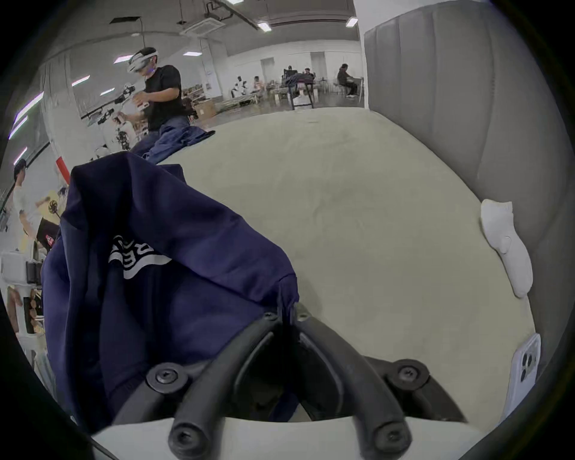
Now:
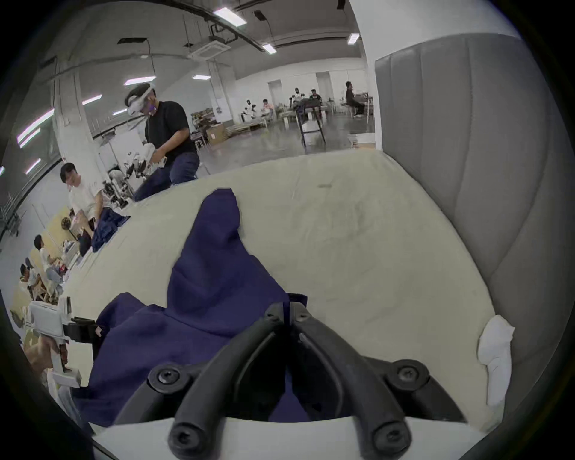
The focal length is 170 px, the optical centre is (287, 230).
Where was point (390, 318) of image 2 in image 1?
[381, 195]
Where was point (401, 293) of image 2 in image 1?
[388, 181]
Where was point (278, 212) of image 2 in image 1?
[268, 139]
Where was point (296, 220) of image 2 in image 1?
[284, 141]
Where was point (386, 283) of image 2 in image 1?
[372, 173]
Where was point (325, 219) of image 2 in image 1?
[312, 139]
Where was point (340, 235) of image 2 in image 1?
[325, 147]
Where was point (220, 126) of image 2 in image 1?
[209, 102]
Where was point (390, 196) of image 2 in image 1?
[373, 131]
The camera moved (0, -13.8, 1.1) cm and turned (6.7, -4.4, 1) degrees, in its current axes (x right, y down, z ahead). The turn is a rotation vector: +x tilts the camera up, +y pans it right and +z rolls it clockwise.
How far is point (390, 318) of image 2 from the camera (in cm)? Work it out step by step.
Same point in image 1: (381, 195)
Lens distortion: too large to triangulate
Estimated depth ≈ 17.6 cm
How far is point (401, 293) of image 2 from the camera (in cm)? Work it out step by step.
Same point in image 1: (388, 181)
Lens distortion: too large to triangulate
Estimated depth ≈ 19.5 cm
